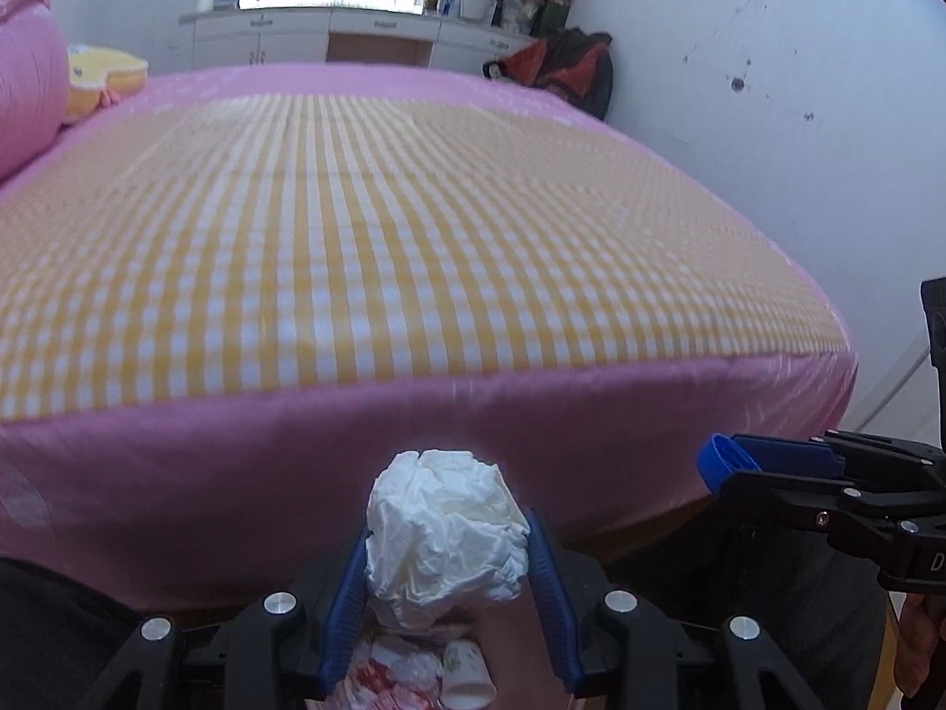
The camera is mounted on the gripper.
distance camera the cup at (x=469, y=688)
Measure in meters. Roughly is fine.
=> 0.48 m
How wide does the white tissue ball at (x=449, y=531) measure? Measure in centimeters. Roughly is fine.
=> 4 cm
